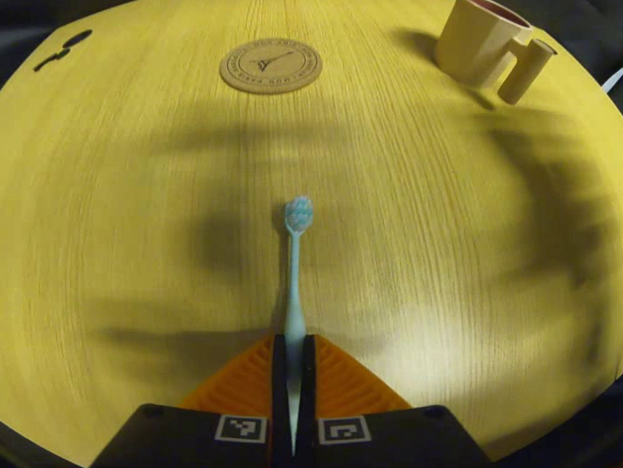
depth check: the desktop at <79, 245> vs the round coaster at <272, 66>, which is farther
round coaster
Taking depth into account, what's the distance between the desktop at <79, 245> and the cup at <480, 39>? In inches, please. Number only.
14.3
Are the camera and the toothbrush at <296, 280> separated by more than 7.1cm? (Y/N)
Y
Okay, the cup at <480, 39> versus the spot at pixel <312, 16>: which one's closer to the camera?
cup at <480, 39>
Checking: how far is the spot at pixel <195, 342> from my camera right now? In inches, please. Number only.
5.7
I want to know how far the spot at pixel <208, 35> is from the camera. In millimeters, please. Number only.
228
